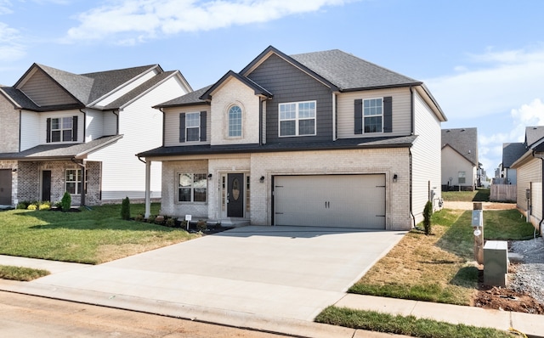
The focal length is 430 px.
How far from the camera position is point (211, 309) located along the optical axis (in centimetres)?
757

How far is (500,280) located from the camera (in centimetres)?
867

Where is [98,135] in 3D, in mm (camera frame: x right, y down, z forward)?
(-11337, -2190, 28000)

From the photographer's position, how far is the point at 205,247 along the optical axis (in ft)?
45.5

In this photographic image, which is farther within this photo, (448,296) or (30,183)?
(30,183)

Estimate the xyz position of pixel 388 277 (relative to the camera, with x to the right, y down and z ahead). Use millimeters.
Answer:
(2588, 2400, 9508)

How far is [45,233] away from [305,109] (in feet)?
38.2

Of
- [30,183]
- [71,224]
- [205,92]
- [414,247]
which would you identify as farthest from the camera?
[30,183]

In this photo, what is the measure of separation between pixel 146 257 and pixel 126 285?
3.15 m

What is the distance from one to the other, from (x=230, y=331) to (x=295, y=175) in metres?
12.4

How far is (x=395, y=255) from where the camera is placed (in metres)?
11.9

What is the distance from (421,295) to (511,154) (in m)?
51.0

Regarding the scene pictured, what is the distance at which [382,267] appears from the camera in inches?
412

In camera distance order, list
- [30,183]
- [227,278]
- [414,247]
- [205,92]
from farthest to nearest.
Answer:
[30,183] → [205,92] → [414,247] → [227,278]

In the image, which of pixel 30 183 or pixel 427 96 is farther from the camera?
pixel 30 183

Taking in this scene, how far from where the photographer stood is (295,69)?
19.7m

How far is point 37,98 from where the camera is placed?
95.2 ft

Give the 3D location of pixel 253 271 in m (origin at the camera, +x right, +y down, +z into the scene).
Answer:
(-0.45, 2.51, 10.53)

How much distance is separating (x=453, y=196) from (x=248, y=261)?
33.4 meters

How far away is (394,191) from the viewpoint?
16.7 metres

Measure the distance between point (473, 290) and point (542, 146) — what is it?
25.6ft

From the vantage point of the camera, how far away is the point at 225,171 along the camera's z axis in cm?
2033

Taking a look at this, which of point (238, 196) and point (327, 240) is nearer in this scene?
point (327, 240)
